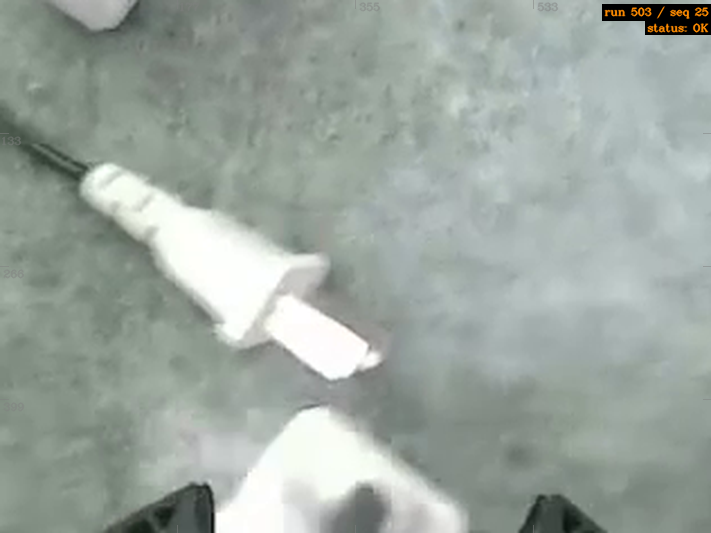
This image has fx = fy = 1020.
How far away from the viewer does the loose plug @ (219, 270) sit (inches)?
6.6

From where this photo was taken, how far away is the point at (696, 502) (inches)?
6.6

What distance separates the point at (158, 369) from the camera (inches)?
6.9

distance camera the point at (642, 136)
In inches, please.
7.0

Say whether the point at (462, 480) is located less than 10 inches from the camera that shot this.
Yep

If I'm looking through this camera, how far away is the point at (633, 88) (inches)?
7.1

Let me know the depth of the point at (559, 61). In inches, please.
7.1

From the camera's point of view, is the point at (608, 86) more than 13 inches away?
Nope

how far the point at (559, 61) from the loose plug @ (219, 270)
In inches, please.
2.7

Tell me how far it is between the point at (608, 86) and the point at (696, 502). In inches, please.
2.8

